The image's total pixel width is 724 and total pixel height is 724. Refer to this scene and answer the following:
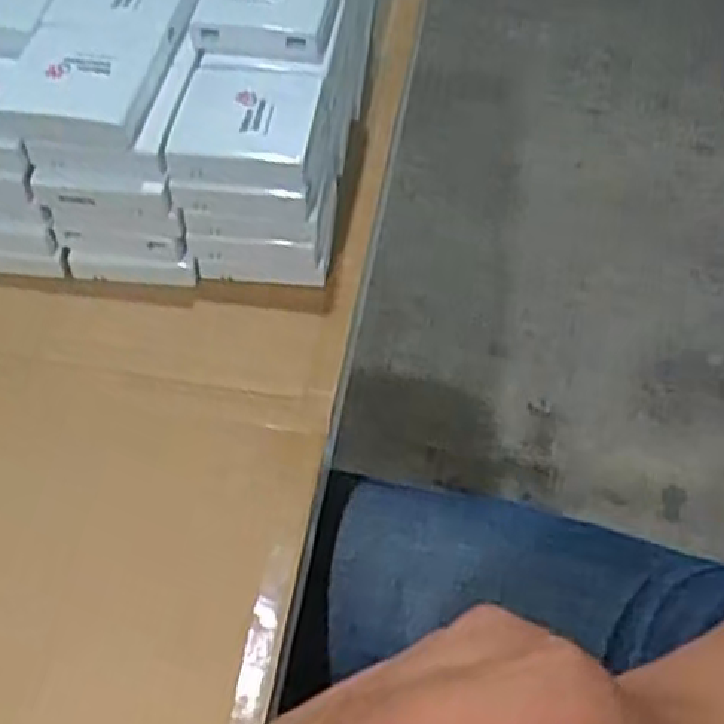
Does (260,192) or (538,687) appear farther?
(260,192)

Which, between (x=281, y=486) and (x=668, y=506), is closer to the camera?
(x=281, y=486)

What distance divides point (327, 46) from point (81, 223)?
0.193 metres

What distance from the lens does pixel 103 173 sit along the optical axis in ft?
1.868

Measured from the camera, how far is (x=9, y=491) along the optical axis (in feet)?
1.843

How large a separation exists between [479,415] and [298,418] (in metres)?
0.899

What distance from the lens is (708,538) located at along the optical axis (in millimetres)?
1399

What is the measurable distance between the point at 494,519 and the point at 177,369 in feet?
0.704

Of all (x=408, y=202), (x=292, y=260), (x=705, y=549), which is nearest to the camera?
(x=292, y=260)

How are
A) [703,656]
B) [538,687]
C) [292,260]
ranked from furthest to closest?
[292,260]
[703,656]
[538,687]

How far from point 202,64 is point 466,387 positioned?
0.948 meters

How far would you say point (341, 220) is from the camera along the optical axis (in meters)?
0.665

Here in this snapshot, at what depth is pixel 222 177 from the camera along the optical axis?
1.854 feet

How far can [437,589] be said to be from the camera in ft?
1.725

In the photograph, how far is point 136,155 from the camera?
1.847 feet

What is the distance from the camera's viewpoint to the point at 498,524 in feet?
1.849

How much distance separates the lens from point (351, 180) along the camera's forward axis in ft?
2.239

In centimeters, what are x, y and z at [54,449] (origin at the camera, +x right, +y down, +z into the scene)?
(-18.7, 5.3, 57.4)

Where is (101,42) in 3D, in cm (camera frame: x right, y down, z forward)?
(-16.1, -19.7, 57.9)

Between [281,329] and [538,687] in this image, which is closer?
[538,687]

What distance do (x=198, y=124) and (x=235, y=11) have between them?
0.088m

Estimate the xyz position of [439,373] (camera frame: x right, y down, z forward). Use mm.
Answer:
(119, 18, 1482)

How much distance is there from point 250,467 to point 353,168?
243 mm
